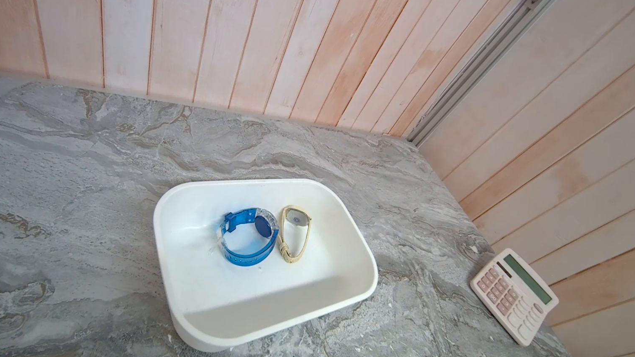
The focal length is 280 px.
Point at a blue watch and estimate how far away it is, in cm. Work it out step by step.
Pixel: (255, 215)
Opposite edges: (243, 210), (256, 263)
Apparent size = √((256 − 243)² + (263 − 210)²) = 55 px
True size ≈ 6.7 cm
Depth = focal length × true size ÷ apparent size = 280 × 6.7 ÷ 55 = 34.1 cm
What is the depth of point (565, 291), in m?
0.555
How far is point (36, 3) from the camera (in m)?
0.344
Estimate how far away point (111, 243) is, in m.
0.297
